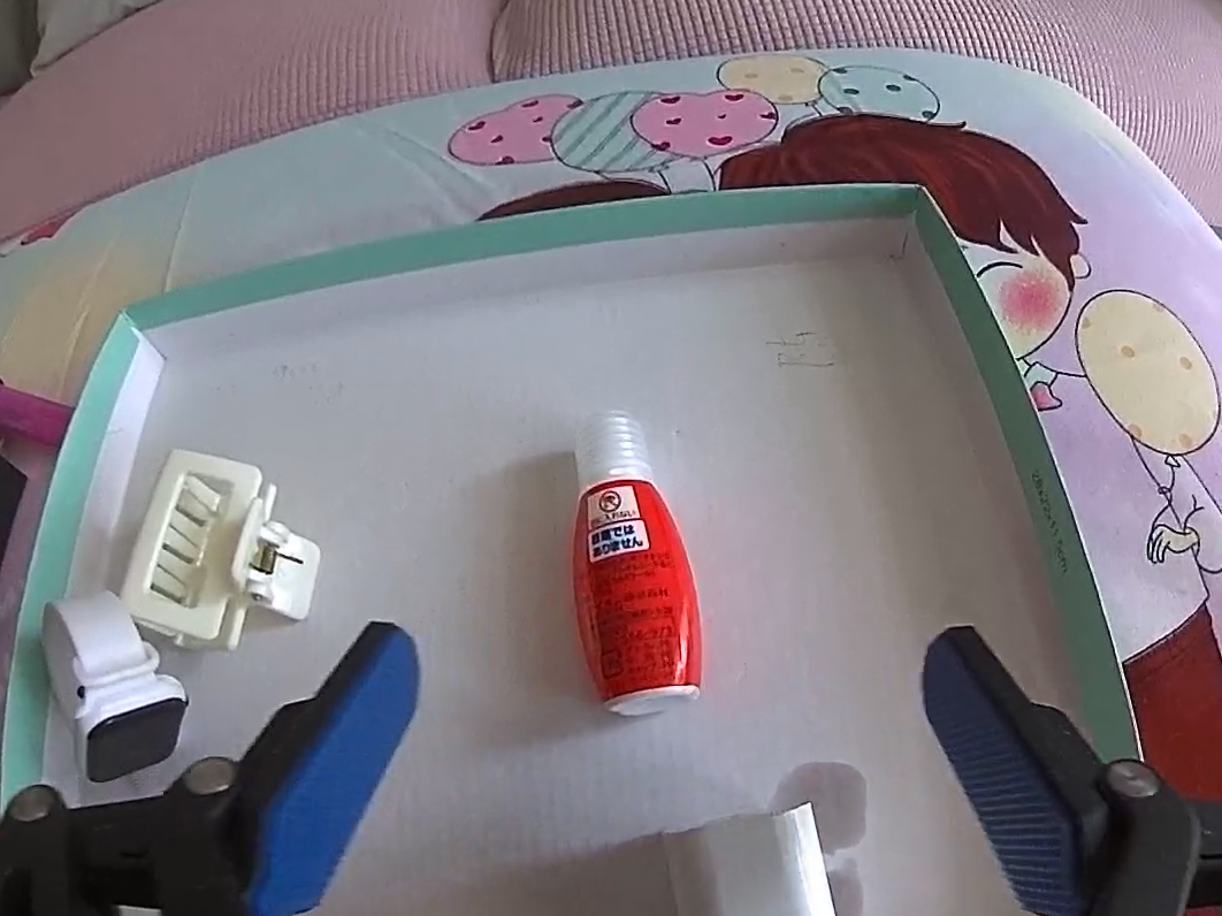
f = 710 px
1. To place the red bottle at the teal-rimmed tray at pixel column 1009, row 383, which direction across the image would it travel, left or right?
right
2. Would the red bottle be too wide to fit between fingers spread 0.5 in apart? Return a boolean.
True
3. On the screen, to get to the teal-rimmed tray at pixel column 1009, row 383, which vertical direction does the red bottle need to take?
up
